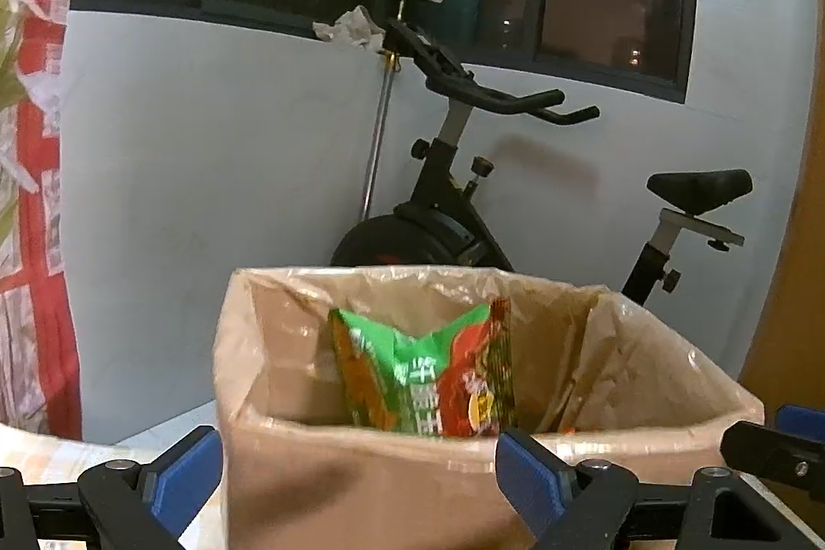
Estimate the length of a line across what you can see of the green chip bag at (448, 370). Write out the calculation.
Actual span ≈ 11.6 cm
Edges: (341, 377), (510, 366)
Apparent span = √((510 - 341)² + (377 - 366)²) = 169 px
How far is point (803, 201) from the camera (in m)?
0.63
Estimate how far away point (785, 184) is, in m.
1.02
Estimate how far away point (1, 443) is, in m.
0.46
